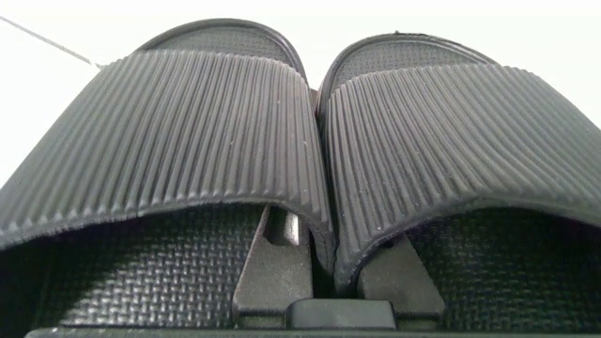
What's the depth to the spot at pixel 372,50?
0.141 metres
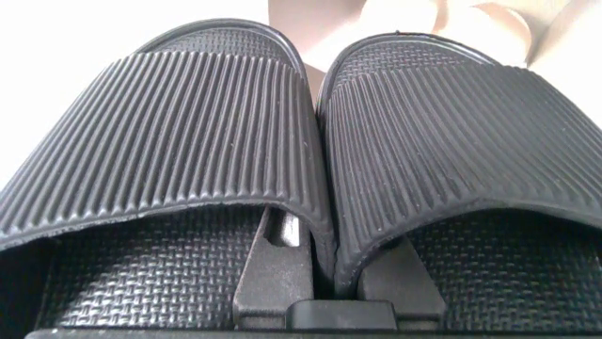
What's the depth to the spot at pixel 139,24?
0.451 metres
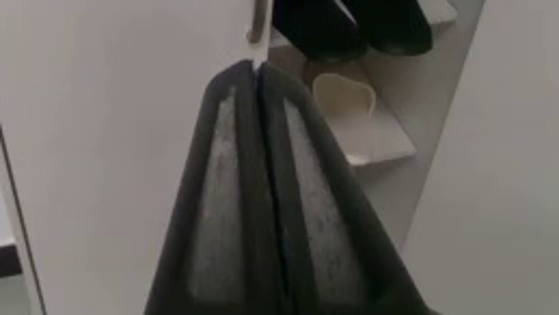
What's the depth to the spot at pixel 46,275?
0.838 metres
